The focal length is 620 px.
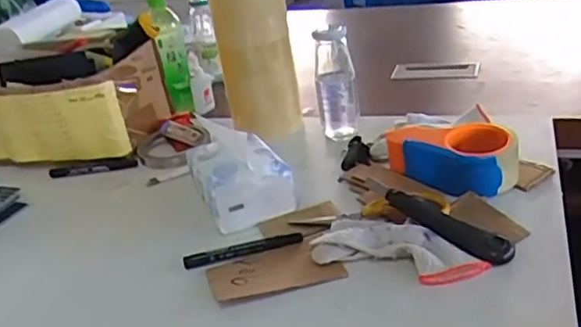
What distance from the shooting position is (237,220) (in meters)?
0.738

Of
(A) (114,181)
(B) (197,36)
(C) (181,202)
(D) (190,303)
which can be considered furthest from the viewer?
(B) (197,36)

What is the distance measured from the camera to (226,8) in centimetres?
91.3

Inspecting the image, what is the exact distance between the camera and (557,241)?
611mm

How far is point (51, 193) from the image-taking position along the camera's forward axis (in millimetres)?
897

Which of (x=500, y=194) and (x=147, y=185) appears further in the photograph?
(x=147, y=185)

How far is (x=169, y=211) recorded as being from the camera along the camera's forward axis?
2.605 ft

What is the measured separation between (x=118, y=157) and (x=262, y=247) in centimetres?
36.4

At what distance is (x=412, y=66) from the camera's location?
1.156m

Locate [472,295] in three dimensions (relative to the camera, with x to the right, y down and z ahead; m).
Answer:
(0.172, 0.124, 0.575)

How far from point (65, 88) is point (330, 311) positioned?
53.0cm

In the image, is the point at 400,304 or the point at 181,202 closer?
the point at 400,304

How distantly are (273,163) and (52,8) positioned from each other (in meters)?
0.845

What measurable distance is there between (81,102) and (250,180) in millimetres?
325

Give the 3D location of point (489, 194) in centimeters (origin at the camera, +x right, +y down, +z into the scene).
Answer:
(23.2, 3.6, 71.4)

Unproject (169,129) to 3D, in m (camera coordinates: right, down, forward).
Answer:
(-0.190, -0.053, 0.986)

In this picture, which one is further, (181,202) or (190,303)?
(181,202)

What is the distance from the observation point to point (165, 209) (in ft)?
2.637

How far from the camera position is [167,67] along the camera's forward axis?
1068mm

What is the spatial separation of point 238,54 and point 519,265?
53.2 cm

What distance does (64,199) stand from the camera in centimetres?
88.4

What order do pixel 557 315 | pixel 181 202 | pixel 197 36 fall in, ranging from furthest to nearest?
pixel 197 36
pixel 181 202
pixel 557 315

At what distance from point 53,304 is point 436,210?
42.3 centimetres
